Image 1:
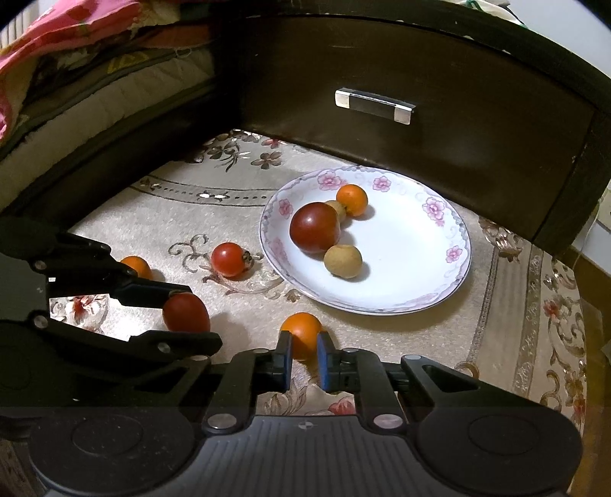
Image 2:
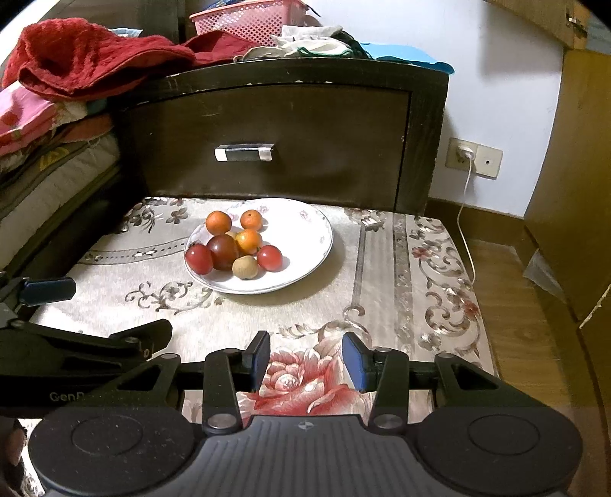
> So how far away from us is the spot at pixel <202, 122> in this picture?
0.362 m
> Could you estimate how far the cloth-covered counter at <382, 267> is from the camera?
0.326 m
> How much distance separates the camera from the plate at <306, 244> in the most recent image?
0.347 m
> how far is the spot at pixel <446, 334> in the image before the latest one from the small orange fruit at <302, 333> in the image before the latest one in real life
0.120 m
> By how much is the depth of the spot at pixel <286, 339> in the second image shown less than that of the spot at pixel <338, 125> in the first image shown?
0.052 m
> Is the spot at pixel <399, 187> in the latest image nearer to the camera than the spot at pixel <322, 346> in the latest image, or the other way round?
the spot at pixel <322, 346> in the latest image
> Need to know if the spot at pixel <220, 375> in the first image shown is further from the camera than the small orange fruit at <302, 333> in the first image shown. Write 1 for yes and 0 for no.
0
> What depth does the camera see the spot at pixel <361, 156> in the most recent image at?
0.358 m
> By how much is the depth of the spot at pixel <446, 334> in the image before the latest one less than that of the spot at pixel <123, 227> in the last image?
0.226 m
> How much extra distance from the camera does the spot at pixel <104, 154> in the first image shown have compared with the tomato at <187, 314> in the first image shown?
0.130 m
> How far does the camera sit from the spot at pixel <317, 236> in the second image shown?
0.345 m
